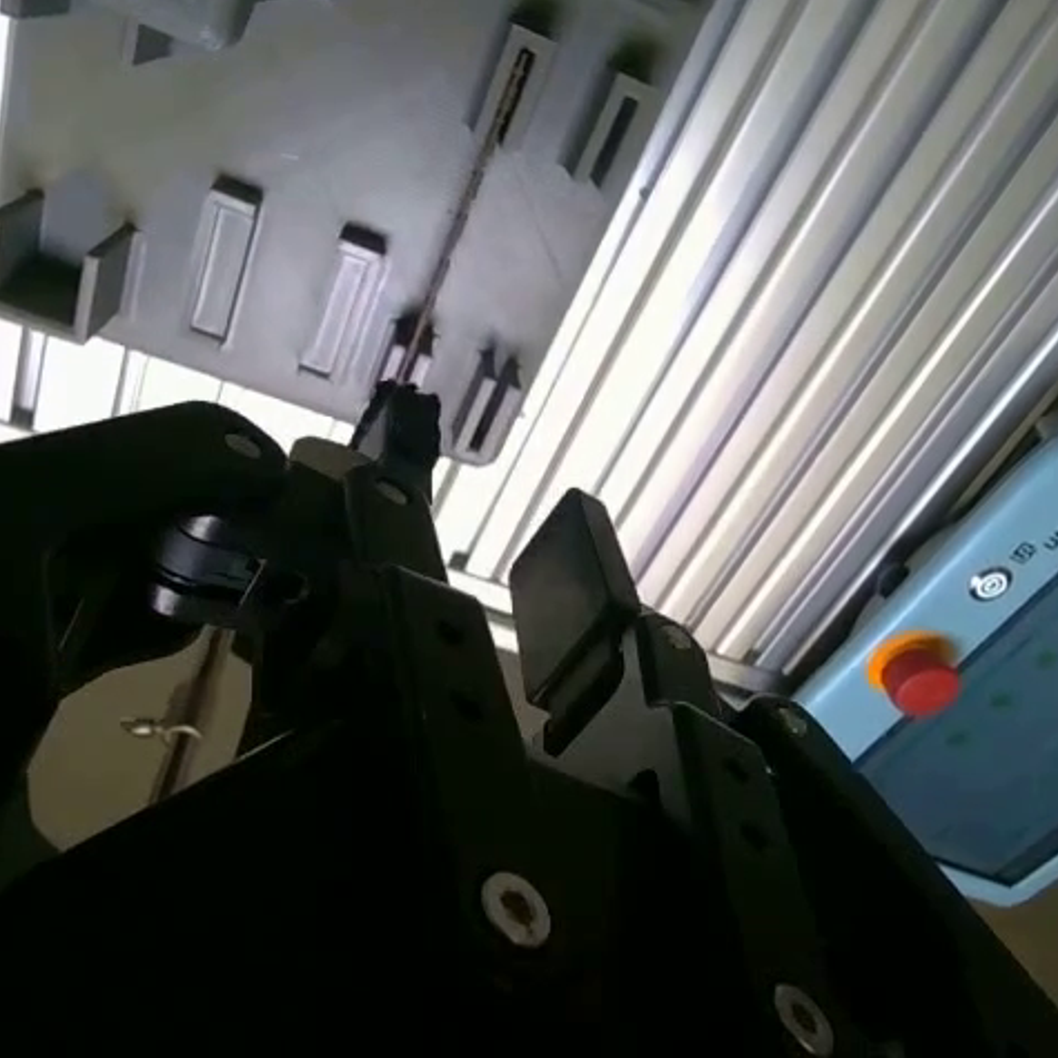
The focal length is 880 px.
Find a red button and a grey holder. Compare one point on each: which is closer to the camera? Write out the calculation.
Red button: pixel (921, 680), depth ≈ 36.8 cm
Grey holder: pixel (30, 288), depth ≈ 30.9 cm
Depths: 30.9 < 36.8
Closer to the camera: grey holder
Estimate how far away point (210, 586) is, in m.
0.100
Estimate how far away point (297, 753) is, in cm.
7.8
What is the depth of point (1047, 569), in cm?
35.9
